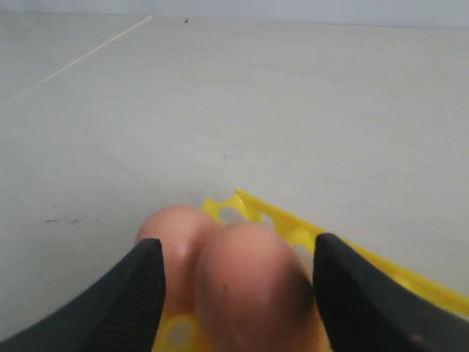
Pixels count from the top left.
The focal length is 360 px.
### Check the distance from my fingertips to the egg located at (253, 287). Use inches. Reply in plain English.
0.6 in away.

